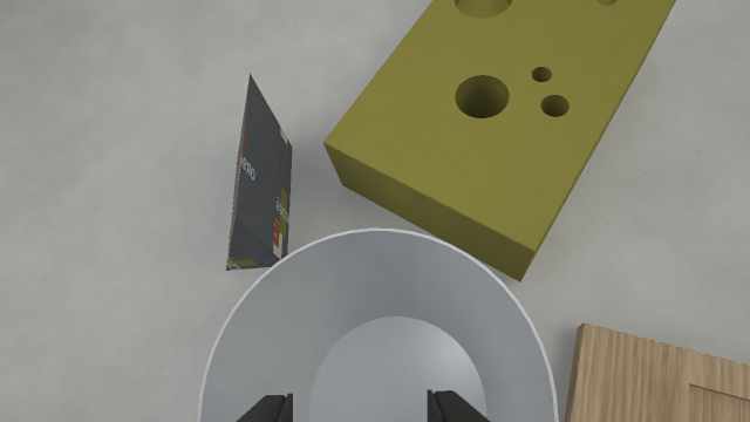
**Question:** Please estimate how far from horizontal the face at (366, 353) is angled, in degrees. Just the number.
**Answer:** 0

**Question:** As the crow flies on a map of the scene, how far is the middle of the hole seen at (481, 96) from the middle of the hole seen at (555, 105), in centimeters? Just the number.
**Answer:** 3.5

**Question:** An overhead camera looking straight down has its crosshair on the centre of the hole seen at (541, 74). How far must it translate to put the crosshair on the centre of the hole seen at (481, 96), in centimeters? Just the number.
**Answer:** 3.2

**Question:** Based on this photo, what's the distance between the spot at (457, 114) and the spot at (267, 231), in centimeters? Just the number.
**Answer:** 11.3

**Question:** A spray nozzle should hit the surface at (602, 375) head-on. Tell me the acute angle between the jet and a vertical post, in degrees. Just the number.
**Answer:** 0

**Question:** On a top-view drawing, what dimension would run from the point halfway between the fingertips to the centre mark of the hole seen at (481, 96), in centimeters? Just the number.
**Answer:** 15.7

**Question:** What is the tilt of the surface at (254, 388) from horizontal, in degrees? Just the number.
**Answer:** 80

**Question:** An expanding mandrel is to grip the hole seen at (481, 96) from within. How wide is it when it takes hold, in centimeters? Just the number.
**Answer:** 2.7

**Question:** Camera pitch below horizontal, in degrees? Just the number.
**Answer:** 64

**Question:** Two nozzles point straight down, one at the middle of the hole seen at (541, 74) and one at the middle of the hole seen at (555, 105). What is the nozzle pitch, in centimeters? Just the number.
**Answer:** 2.0

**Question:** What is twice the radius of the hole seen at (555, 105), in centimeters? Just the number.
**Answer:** 1.3

